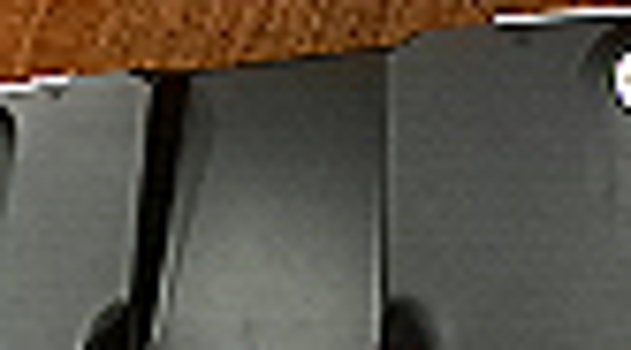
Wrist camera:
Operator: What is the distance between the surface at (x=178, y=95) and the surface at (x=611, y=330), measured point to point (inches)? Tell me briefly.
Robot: It comes to 14.2 in.
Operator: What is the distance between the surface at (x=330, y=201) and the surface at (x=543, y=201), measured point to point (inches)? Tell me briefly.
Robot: It comes to 5.9 in.
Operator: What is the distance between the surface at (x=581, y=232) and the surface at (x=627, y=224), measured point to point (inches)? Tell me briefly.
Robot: It comes to 1.0 in.
